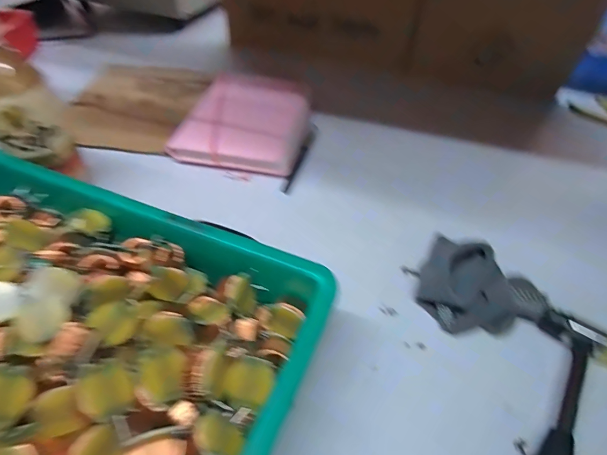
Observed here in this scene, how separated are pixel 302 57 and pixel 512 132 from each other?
0.386 meters

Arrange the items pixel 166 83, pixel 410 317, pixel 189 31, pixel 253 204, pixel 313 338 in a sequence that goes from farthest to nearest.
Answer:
pixel 189 31
pixel 166 83
pixel 253 204
pixel 410 317
pixel 313 338

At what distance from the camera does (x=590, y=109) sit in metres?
0.610

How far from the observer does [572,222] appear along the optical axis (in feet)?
1.664

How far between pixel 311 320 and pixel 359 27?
0.608 metres

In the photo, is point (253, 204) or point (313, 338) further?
point (253, 204)

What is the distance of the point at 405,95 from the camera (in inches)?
27.11

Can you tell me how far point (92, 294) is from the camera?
0.251 meters

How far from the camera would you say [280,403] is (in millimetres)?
205

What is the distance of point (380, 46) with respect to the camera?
67.7 centimetres

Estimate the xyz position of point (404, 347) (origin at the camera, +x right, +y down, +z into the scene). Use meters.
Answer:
(0.083, 0.099, 0.308)

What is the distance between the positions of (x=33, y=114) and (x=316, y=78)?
0.487m

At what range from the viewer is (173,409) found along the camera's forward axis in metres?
0.213

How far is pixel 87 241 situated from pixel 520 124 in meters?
0.649

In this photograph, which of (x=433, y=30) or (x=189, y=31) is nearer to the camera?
(x=433, y=30)

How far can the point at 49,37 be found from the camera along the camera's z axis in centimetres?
70.9

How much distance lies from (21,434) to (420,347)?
0.274 meters

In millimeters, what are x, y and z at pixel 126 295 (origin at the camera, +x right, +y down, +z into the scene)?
(-131, 51, 268)

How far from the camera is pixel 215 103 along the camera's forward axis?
1.647ft

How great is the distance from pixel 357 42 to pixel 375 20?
1.78 inches

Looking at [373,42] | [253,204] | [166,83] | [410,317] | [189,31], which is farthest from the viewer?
[189,31]

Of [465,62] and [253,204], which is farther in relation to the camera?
[465,62]

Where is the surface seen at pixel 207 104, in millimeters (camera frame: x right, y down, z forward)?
(-133, -170, 506)
